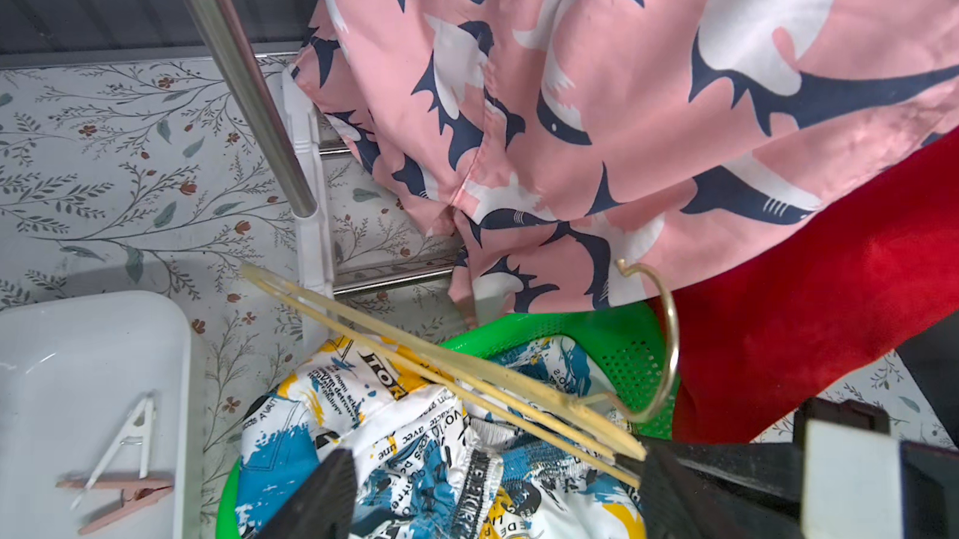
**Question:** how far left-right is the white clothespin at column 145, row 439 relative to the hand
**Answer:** Lining my fingers up with the white clothespin at column 145, row 439 takes a sideways move of 29.0 cm to the left.

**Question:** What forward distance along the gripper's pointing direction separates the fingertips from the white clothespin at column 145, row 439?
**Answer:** The remaining forward travel before the fingers are even with the white clothespin at column 145, row 439 is 16.5 cm.

